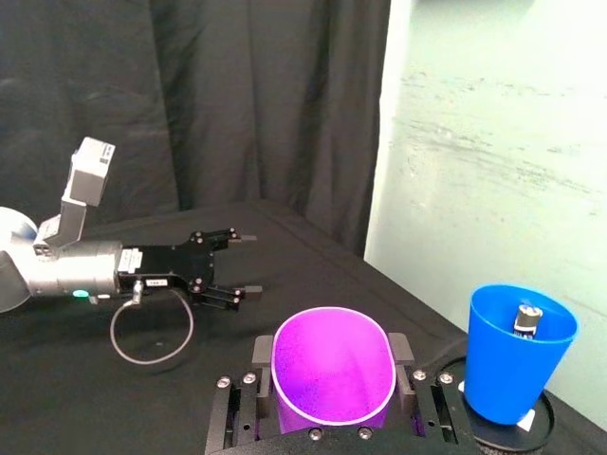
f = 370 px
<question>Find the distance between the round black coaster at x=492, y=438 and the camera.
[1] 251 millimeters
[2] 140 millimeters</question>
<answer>[1]</answer>
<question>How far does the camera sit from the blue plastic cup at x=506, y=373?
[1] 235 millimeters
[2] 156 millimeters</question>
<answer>[1]</answer>
